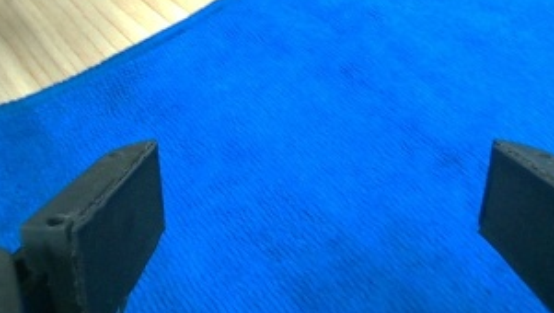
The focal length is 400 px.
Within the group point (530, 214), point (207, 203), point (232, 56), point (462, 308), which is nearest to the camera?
point (530, 214)

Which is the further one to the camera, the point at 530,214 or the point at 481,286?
the point at 481,286

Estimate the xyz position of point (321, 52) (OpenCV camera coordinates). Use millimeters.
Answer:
(19, -46, 173)

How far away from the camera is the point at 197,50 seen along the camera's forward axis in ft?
0.588

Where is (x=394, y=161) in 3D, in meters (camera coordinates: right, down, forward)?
(0.043, 0.002, 0.145)

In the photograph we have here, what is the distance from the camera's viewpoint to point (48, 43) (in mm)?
194

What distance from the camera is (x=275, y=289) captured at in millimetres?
129

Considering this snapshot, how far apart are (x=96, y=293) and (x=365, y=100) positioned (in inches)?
4.72

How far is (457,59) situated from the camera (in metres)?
0.165

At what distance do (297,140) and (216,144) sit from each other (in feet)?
0.102

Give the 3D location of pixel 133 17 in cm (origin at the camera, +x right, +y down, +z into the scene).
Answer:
(-7.1, -6.9, 19.7)

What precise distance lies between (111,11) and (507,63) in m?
0.188

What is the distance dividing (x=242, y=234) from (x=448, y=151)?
80 mm

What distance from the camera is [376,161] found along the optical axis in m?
0.146

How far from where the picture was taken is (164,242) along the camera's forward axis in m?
0.139

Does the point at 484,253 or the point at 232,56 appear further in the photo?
the point at 232,56

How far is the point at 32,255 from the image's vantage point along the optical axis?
0.064 metres

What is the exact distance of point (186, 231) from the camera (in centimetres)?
14.0

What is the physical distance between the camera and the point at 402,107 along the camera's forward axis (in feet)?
0.511

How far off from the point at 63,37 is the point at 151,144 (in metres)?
0.138

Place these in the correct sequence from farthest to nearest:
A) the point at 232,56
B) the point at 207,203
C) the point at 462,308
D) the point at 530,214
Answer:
the point at 232,56 → the point at 207,203 → the point at 462,308 → the point at 530,214
